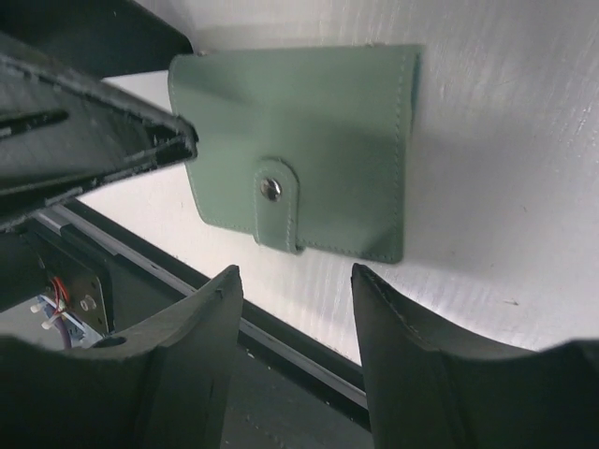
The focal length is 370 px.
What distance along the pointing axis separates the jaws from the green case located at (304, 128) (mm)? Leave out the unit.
33
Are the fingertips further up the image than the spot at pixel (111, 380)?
yes
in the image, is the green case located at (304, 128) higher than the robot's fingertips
yes
